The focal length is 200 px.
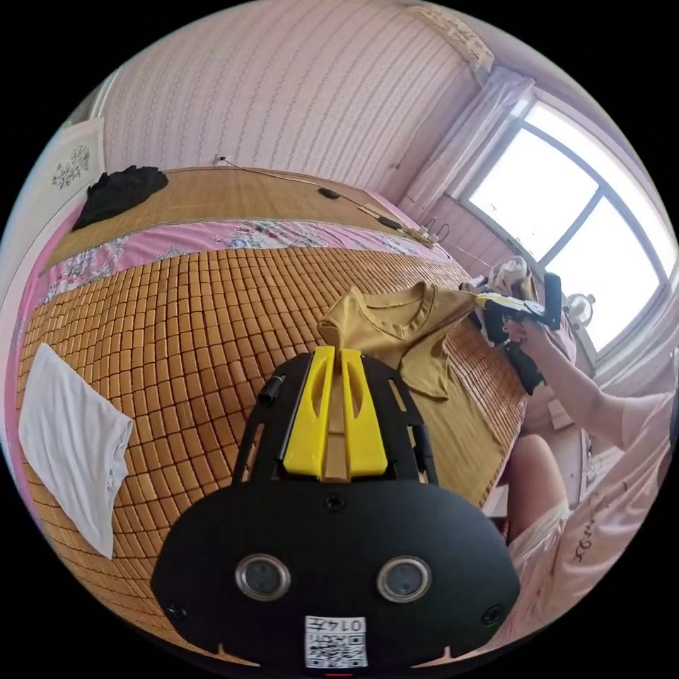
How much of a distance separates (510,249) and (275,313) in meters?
2.079

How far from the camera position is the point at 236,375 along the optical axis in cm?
29.7

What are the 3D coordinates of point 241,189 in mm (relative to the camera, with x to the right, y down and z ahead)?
(-484, -752, 706)

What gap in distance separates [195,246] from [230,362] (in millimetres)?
380

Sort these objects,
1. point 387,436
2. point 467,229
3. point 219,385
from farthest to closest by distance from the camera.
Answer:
point 467,229
point 219,385
point 387,436

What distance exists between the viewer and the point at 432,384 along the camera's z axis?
0.448 meters

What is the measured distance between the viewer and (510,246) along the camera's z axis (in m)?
1.297

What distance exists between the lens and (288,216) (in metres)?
0.676

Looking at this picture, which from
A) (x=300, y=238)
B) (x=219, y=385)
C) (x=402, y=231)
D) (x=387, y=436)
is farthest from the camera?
(x=402, y=231)

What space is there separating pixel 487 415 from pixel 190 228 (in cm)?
108.7

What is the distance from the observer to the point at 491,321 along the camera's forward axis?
2.397 feet

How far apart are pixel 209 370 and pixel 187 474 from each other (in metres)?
0.163

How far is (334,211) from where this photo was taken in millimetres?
871

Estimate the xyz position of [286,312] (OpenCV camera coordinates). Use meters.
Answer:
(-0.119, -0.074, 0.412)

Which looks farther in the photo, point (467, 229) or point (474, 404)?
point (467, 229)

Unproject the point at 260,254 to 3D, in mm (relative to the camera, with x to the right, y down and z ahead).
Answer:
(-223, -252, 484)

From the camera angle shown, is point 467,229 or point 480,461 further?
point 467,229

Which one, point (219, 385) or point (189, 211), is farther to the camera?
point (189, 211)

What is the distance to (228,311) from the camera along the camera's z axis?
354 mm

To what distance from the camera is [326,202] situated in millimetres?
924

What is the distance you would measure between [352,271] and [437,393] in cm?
43.4

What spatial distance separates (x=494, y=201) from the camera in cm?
129.7

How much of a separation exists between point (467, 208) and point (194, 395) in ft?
7.811
